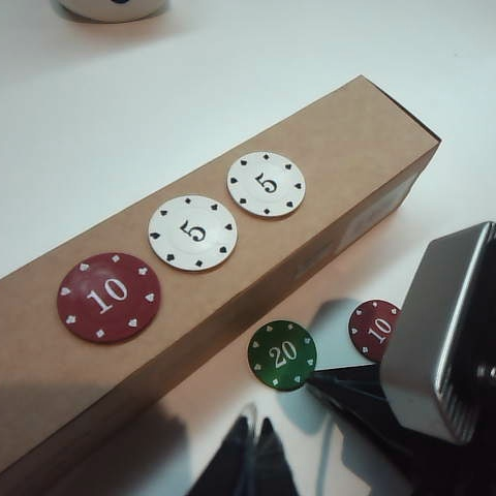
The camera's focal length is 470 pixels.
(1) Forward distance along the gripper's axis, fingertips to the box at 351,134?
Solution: 19.2 cm
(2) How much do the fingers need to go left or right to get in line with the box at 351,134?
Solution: 3.7 cm to the right
